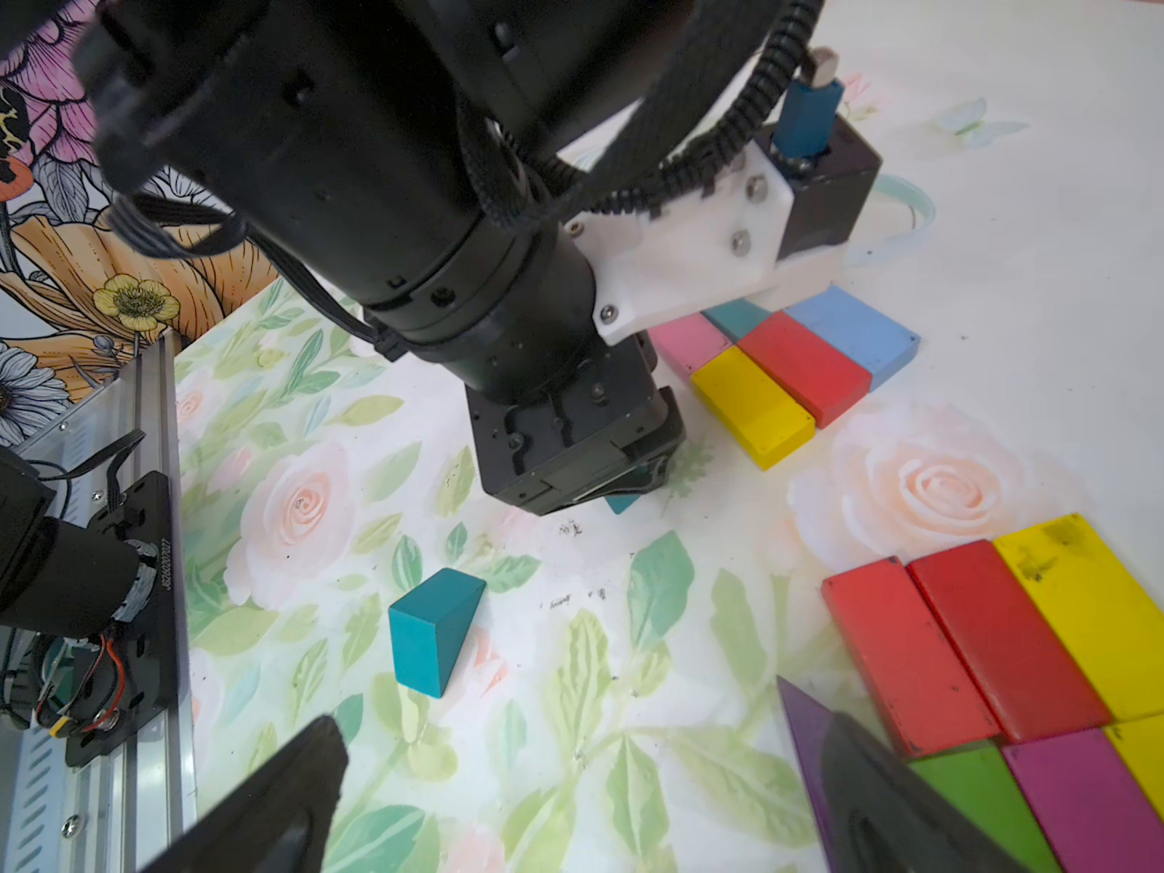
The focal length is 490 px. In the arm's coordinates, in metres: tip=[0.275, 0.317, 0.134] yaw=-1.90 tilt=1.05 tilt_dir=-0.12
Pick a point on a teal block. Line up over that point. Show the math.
Teal block: pixel (429, 616)
Spot straight below the gripper: (684, 758)
Error right in the picture ≈ -0.110 m
Error up in the picture ≈ 0.053 m
Picture right, in the arm's axes = (cos(yaw), sin(yaw)) = (cos(-1.90), sin(-1.90)) = (-0.323, -0.946)
Picture up, in the arm's axes = (-sin(yaw), cos(yaw)) = (0.946, -0.323)
Move = error right * picture right + error up * picture up = -0.110 * (-0.323, -0.946) + 0.053 * (0.946, -0.323) = (0.086, 0.087) m
New position = tip + move = (0.275, 0.317) + (0.086, 0.087) = (0.361, 0.404) m
Length of the move = sqrt(0.086^2 + 0.087^2) = 0.122 m
Lined up to begin with (within 0.02 m)? 0.122 >= 0.02, so no
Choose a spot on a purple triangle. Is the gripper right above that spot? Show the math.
Purple triangle: pixel (807, 716)
Spot straight below the gripper: (684, 758)
Error right in the picture ≈ 0.046 m
Error up in the picture ≈ 0.010 m
Picture right, in the arm's axes = (cos(yaw), sin(yaw)) = (cos(-1.90), sin(-1.90)) = (-0.323, -0.946)
Picture up, in the arm's axes = (-sin(yaw), cos(yaw)) = (0.946, -0.323)
Move = error right * picture right + error up * picture up = 0.046 * (-0.323, -0.946) + 0.010 * (0.946, -0.323) = (-0.005, -0.047) m
New position = tip + move = (0.275, 0.317) + (-0.005, -0.047) = (0.270, 0.270) m
Length of the move = sqrt((-0.005)^2 + (-0.047)^2) = 0.047 m
Lined up (within 0.02 m)? 0.047 >= 0.02, so no
